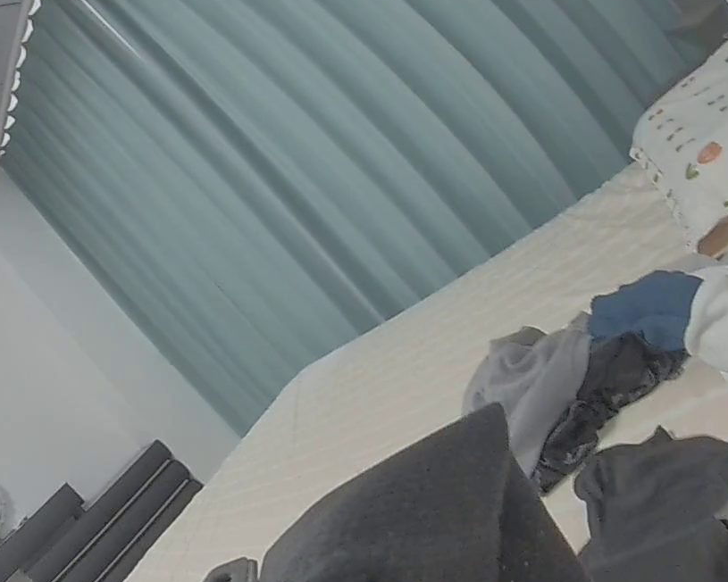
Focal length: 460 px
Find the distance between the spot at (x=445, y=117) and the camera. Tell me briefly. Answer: The camera is 1.64 meters from the spot at (x=445, y=117).
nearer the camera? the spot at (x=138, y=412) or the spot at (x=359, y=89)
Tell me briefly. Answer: The spot at (x=359, y=89), by the look of it.
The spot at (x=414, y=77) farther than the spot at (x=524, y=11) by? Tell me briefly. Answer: Looks like 0.23 meters.
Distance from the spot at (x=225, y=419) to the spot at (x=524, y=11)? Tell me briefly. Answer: They're about 2.90 meters apart.
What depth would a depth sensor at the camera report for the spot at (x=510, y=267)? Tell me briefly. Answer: Roughly 1.30 meters from the viewpoint.
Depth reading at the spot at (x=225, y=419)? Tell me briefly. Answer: That's 3.09 meters.
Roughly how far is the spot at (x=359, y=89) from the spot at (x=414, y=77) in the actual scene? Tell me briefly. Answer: Close to 0.21 meters.
